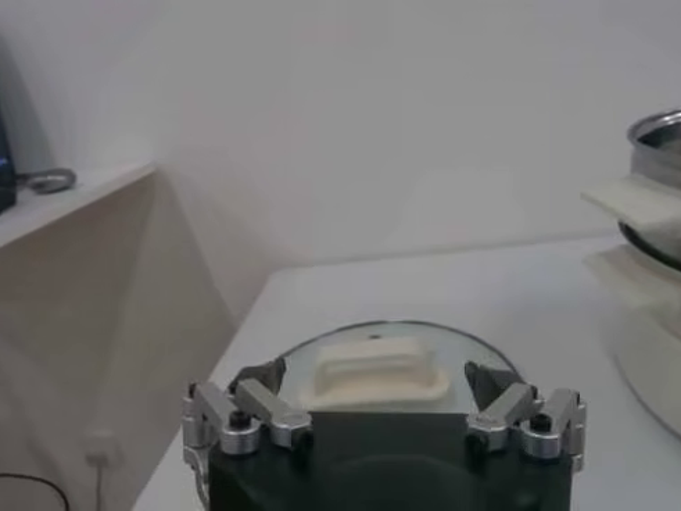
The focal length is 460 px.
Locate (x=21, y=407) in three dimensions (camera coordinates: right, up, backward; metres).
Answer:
(-0.717, -0.341, -1.046)

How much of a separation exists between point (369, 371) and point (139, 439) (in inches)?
32.57

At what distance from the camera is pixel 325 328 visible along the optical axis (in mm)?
579

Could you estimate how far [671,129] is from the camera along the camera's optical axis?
1.268 ft

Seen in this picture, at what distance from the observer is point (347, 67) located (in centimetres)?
64.8

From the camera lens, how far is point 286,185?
732 mm

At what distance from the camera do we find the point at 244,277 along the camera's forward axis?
81.2cm

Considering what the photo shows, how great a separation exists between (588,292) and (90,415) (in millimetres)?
1024

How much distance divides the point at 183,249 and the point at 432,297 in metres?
0.453

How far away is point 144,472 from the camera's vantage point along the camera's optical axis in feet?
3.490

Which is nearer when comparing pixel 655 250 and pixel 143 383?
pixel 655 250

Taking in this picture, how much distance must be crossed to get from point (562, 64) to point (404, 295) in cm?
37.5

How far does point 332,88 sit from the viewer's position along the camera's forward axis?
663 mm

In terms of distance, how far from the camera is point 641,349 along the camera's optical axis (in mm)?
358

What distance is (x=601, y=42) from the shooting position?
579 millimetres

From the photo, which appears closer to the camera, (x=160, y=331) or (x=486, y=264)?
(x=486, y=264)

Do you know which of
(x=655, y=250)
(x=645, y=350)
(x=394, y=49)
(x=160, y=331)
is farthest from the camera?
(x=160, y=331)

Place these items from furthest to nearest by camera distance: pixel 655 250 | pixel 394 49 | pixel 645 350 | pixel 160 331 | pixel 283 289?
pixel 160 331
pixel 283 289
pixel 394 49
pixel 645 350
pixel 655 250

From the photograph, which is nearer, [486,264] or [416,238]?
[486,264]

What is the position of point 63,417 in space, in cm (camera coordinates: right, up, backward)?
(-61.9, -36.1, -103.5)

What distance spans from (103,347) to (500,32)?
0.907 m

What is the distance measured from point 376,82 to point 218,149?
268 millimetres

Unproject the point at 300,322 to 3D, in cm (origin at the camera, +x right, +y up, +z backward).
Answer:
(-5.2, -8.8, -60.3)
